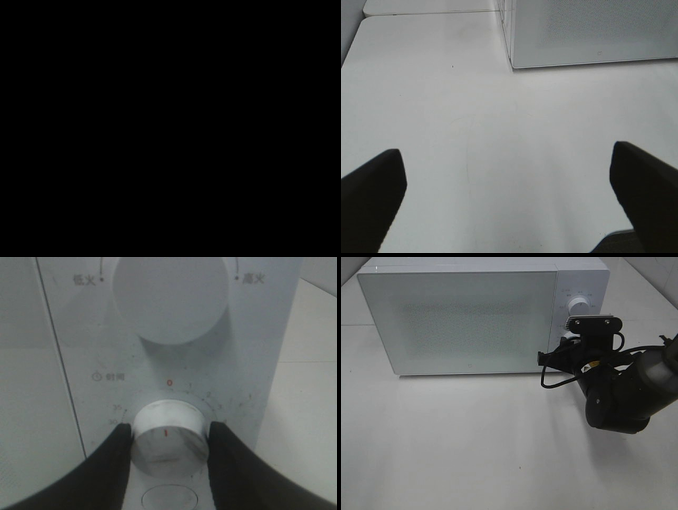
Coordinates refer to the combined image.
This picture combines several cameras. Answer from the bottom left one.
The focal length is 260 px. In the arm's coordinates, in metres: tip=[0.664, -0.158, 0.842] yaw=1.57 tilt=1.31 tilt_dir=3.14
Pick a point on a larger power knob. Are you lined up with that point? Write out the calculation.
Larger power knob: at (171, 296)
Going straight down, the gripper lands at: (168, 441)
Offset right in the image ~ -0.002 m
Offset up in the image ~ 0.004 m
Image right, in the arm's axes = (cos(yaw), sin(yaw)) = (cos(1.57), sin(1.57)) = (0.001, 1.000)
Image up, in the arm's axes = (-sin(yaw), cos(yaw)) = (-1.000, 0.001)
Move = offset right * image right + offset up * image up = -0.002 * (0.001, 1.000) + 0.004 * (-1.000, 0.001) = (-0.004, -0.002) m
New position = tip + move = (0.664, -0.158) + (-0.004, -0.002) = (0.660, -0.160) m
Distance to move = sqrt((-0.004)**2 + (-0.002)**2) = 0.004 m
Lined up (within 0.02 m)? 0.004 < 0.02, so yes
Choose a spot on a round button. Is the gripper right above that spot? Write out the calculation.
Round button: at (169, 500)
Going straight down, the gripper lands at: (168, 441)
Offset right in the image ~ 0.003 m
Offset up in the image ~ 0.011 m (measured parallel to the ground, though from here the point appears below the landing spot)
Image right, in the arm's axes = (cos(yaw), sin(yaw)) = (cos(1.57), sin(1.57)) = (0.001, 1.000)
Image up, in the arm's axes = (-sin(yaw), cos(yaw)) = (-1.000, 0.001)
Move = offset right * image right + offset up * image up = 0.003 * (0.001, 1.000) + 0.011 * (-1.000, 0.001) = (-0.011, 0.003) m
New position = tip + move = (0.664, -0.158) + (-0.011, 0.003) = (0.653, -0.155) m
Distance to move = sqrt((-0.011)**2 + 0.003**2) = 0.011 m
Lined up (within 0.02 m)? 0.011 < 0.02, so yes
